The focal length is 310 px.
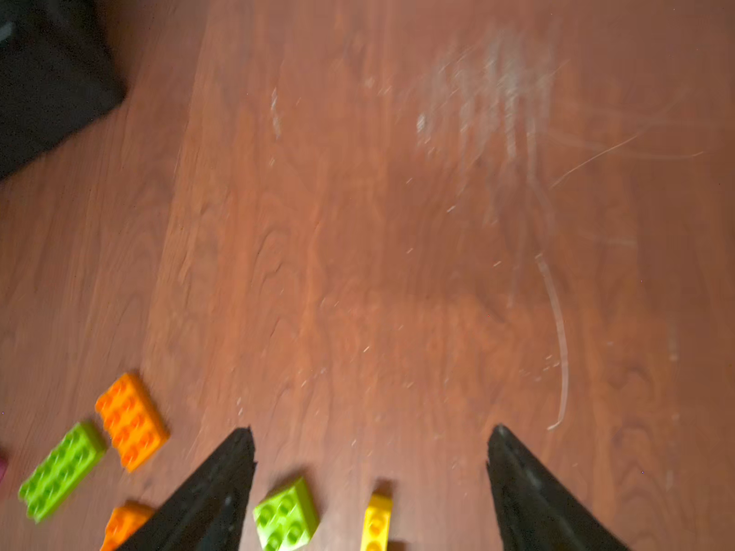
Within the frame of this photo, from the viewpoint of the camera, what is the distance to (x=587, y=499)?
0.199 meters

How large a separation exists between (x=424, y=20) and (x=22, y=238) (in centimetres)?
45.4

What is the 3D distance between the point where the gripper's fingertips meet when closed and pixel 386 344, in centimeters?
14.3

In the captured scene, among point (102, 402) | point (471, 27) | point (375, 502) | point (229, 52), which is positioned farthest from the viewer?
point (229, 52)

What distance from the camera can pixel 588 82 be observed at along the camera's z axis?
9.96 inches

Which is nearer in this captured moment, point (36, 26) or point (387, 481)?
point (387, 481)

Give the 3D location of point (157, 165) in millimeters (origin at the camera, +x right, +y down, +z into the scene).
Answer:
(-210, -103, 312)

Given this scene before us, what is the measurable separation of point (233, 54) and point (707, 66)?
1.407 feet

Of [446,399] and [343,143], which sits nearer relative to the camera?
[446,399]

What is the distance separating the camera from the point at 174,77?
33.3 cm

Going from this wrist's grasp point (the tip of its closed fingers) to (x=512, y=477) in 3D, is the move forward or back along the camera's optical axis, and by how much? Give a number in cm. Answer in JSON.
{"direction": "back", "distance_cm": 1.7}

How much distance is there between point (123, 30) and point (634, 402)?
60.0 cm

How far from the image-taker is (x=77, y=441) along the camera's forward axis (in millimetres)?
261

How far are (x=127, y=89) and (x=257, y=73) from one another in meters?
0.154

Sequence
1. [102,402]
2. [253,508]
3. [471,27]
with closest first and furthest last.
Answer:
[253,508], [102,402], [471,27]

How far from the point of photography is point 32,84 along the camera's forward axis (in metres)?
0.282

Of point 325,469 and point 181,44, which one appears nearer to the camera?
point 325,469

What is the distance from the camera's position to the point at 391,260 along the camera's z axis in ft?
0.823

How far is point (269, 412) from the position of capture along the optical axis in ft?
0.799

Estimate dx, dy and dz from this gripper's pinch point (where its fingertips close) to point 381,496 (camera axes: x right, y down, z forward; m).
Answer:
(0.008, 0.094, 0.121)

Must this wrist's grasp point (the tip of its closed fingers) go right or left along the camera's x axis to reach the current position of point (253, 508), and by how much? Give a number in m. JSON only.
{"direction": "left", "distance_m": 0.086}

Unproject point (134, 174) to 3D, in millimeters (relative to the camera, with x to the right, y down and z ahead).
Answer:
(-234, -95, 314)

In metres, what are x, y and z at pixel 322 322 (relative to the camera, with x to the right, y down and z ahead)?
(-0.036, 0.035, 0.250)

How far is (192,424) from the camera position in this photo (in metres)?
0.253

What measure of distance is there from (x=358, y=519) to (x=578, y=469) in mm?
152

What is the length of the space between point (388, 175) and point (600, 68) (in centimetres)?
19.7

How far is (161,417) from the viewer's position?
258mm
